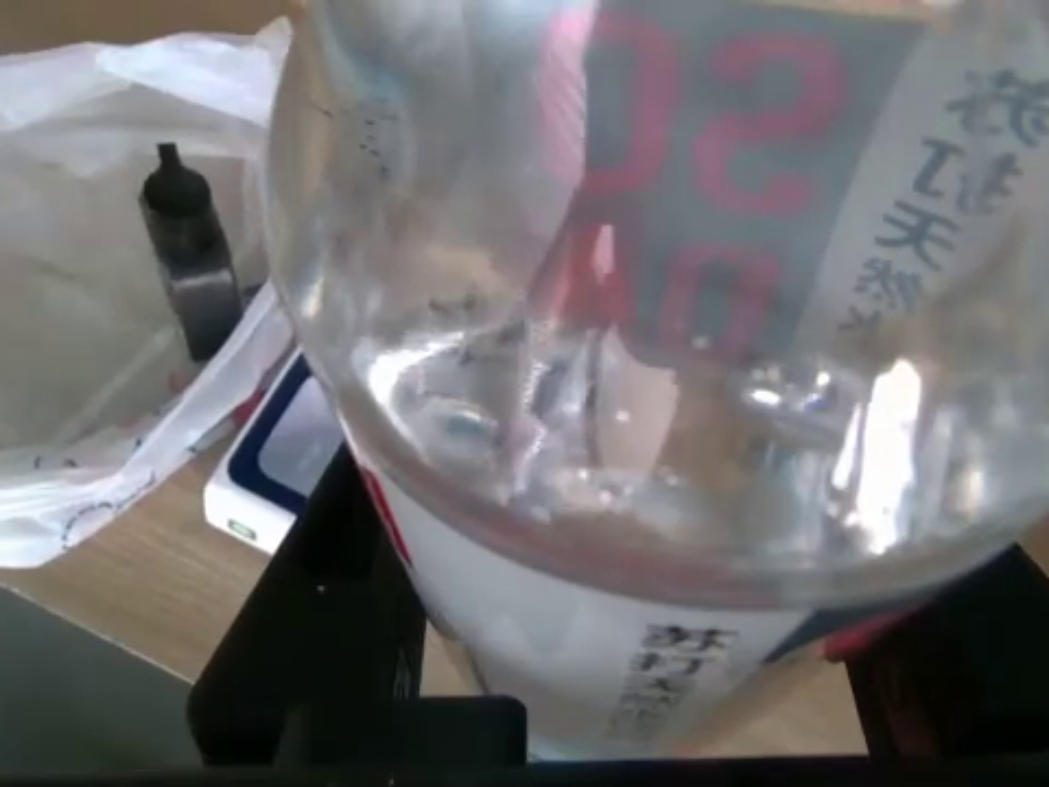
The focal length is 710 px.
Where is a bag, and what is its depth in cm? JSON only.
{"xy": [38, 405], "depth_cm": 42.0}
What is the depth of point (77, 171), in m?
0.451
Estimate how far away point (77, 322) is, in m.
0.447
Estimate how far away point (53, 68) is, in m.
0.406
